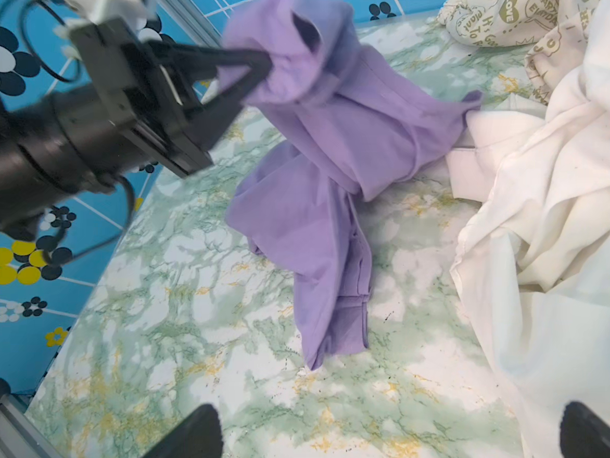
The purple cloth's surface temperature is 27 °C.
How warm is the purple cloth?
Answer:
27 °C
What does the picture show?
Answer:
A black robot gripper holds up a purple cloth over a green and white marbled surface, with white fabric on the right and a blue flower-patterned surface on the left.
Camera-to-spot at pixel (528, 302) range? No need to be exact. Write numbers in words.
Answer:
two hundred five millimetres
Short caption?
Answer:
Robot gripper lifting a purple cloth
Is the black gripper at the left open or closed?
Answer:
Closed on the cloth
